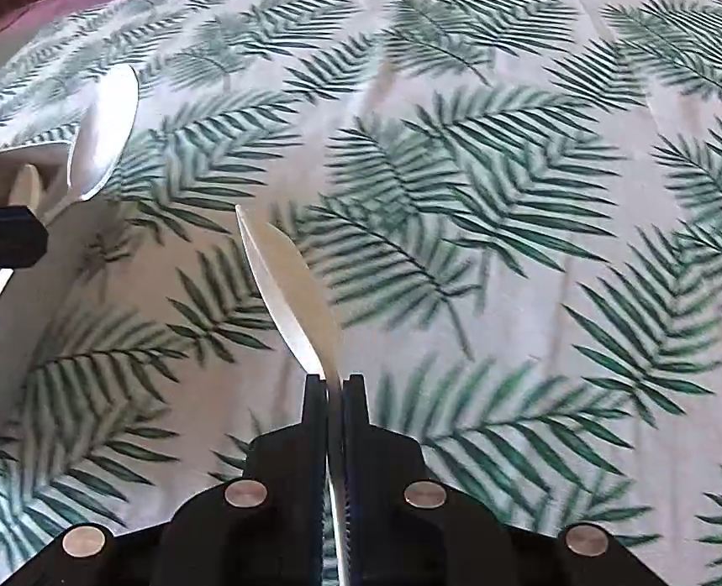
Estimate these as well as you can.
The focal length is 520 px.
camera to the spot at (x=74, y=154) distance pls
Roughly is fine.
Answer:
7 inches
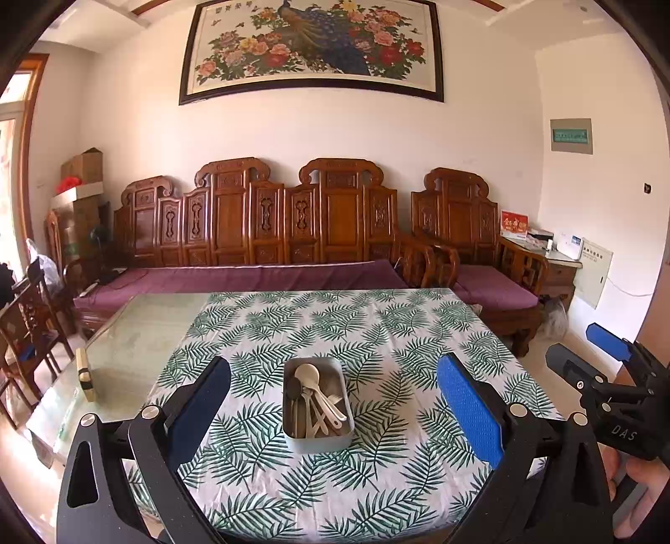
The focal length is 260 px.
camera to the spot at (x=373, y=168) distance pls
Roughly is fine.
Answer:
58 inches
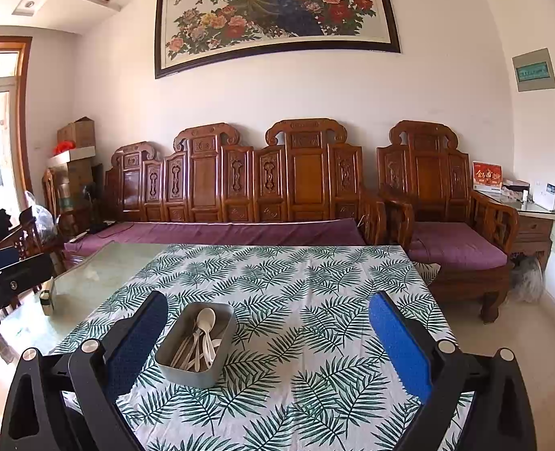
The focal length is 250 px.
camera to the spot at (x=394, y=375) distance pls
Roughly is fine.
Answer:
15 inches
